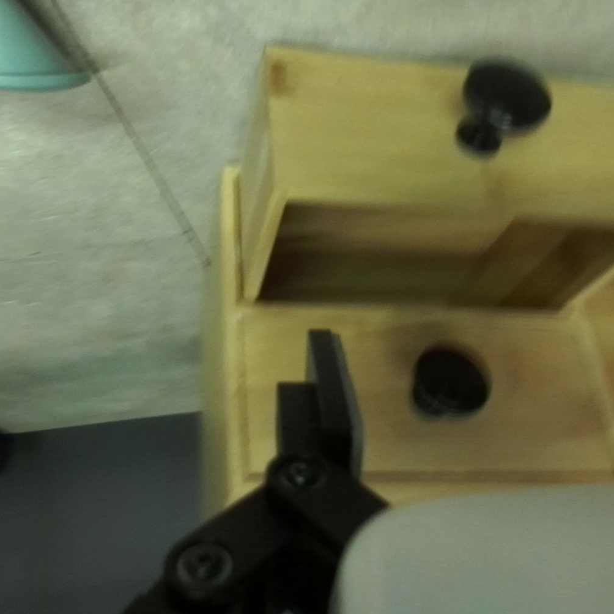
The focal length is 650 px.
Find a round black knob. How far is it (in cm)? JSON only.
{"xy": [451, 391], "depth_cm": 26.8}
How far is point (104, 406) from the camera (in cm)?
63.3
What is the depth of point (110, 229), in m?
0.366
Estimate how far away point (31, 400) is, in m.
0.611
